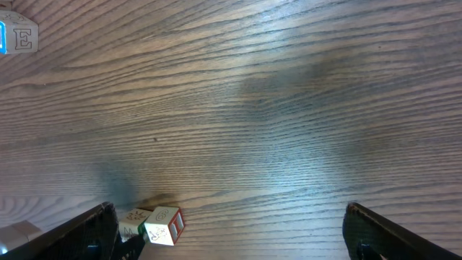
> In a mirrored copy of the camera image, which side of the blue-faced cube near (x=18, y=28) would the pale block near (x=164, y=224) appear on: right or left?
left
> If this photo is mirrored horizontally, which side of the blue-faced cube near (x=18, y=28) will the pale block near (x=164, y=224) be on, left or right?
left
